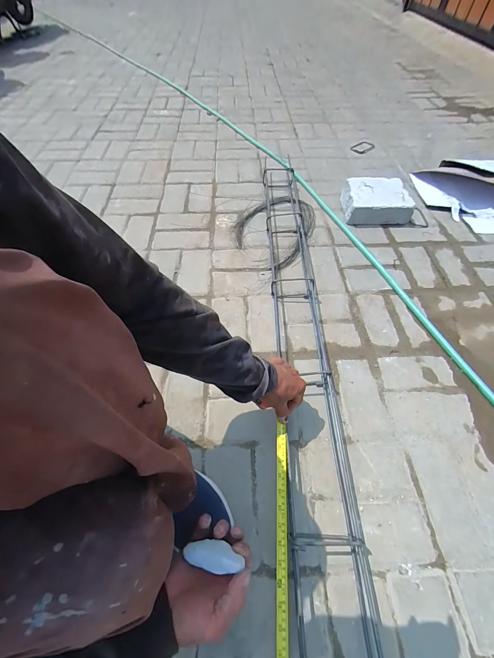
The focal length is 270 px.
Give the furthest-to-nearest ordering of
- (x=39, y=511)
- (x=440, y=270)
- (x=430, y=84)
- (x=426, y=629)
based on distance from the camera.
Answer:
(x=430, y=84) > (x=440, y=270) > (x=426, y=629) > (x=39, y=511)

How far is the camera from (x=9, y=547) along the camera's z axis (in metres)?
0.234

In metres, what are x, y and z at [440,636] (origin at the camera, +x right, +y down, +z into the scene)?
(0.300, 0.478, 0.418)

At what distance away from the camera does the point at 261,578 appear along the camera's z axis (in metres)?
0.459

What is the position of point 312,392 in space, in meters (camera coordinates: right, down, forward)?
(0.159, 0.154, 0.654)

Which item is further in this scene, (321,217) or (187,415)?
(321,217)

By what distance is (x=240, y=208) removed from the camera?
3.525 ft

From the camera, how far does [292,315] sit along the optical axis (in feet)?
2.593

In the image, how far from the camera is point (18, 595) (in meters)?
0.222

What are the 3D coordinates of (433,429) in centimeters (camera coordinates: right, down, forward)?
(41.4, 22.4, 59.9)

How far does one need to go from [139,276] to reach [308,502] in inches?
20.25

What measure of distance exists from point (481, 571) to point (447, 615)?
0.318 feet

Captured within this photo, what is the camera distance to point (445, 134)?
138.8cm

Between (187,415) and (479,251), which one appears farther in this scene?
(479,251)

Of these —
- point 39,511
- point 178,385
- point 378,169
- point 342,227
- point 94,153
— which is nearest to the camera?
point 39,511

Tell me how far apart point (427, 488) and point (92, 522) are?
0.592 metres

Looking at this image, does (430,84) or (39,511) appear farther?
(430,84)

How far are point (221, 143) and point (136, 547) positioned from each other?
5.444 ft

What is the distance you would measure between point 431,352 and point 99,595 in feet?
2.596

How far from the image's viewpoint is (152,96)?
1.734 meters

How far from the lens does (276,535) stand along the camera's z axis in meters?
0.462

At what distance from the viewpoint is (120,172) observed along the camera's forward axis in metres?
1.247

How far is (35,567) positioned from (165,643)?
0.659 ft
